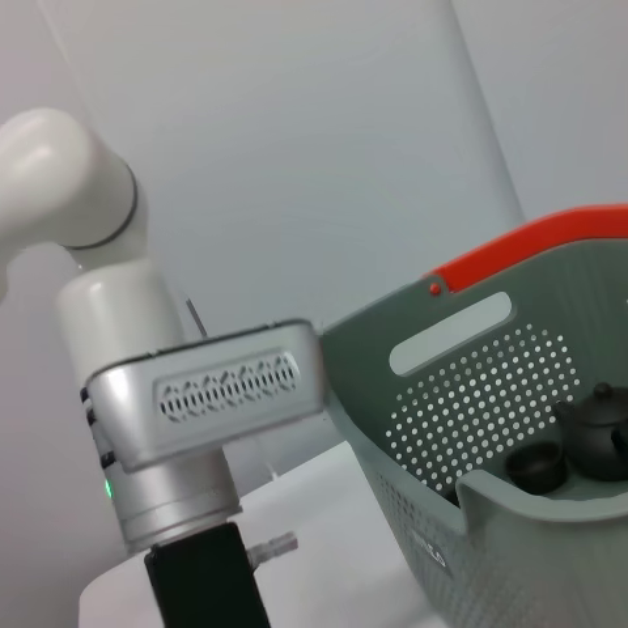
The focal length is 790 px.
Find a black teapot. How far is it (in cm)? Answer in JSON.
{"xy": [595, 425], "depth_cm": 58.2}
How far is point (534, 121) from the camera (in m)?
0.751
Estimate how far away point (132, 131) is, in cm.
75.7
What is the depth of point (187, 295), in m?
0.808
